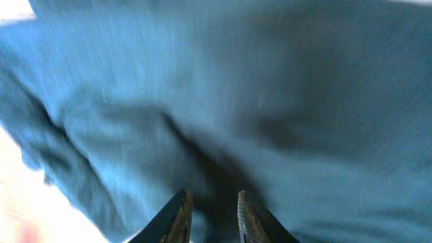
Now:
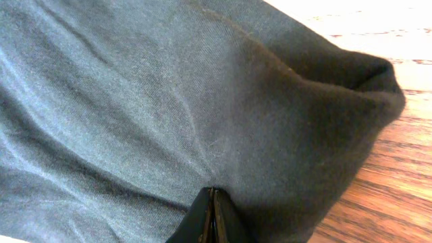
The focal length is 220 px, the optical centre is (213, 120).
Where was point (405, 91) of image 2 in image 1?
out of view
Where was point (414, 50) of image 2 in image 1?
out of view
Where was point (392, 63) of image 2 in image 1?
out of view
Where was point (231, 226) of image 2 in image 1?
on the gripper
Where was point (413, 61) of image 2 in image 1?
out of view
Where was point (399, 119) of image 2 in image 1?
out of view
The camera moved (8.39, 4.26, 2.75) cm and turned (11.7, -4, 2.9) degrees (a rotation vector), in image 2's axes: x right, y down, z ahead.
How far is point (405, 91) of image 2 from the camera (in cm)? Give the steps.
In image 1: out of view, so can't triangulate
Depth ≈ 6.8 cm
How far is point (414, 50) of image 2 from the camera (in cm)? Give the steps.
In image 1: out of view, so can't triangulate
Depth ≈ 6.5 cm
